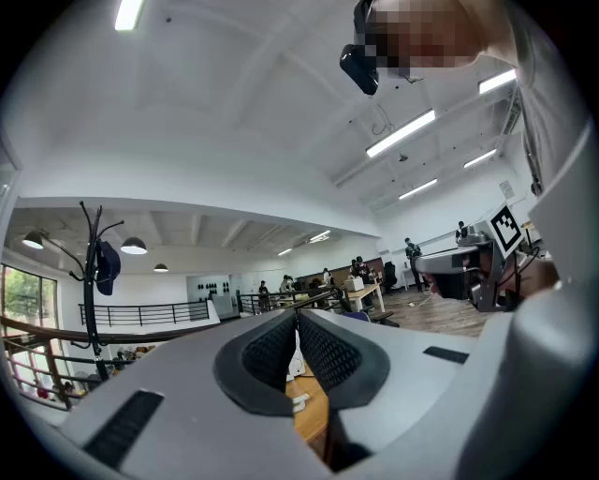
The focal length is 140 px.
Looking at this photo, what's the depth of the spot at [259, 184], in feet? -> 5.7
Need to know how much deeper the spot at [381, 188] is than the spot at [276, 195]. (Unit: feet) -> 6.8
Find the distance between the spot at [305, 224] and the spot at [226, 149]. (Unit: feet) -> 5.1
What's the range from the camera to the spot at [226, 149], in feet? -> 5.1
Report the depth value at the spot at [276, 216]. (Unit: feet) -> 5.8
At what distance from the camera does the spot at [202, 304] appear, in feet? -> 15.4
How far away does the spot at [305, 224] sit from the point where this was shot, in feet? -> 7.3
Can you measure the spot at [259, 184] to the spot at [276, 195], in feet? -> 0.9
